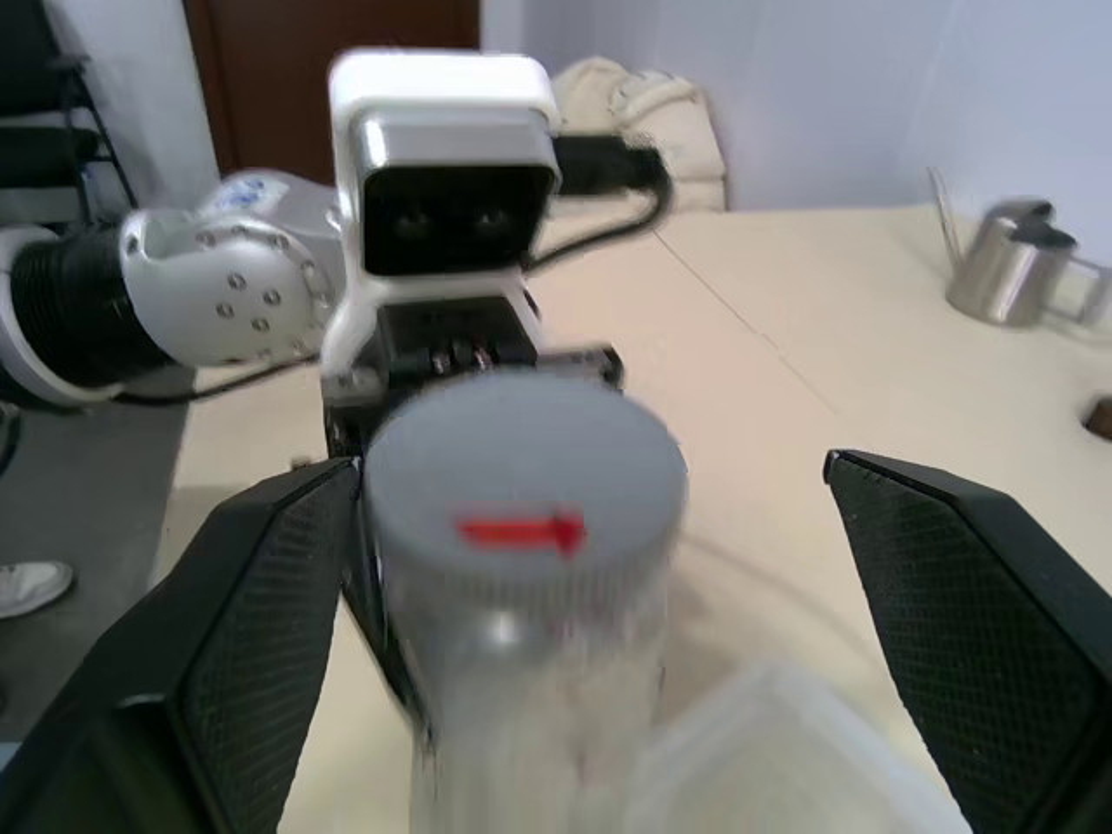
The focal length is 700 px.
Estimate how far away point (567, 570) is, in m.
0.084
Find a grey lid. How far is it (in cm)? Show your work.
Position in the image: (499, 452)
Edges: (367, 474), (683, 503)
Apparent size = √((683 - 367)² + (503 - 474)²) = 317 px
Real size ≈ 4.4 cm
Depth = focal length × real size / apparent size = 700 × 4.4 / 317 = 9.7 cm
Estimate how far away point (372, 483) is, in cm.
9.6
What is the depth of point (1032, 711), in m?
0.062
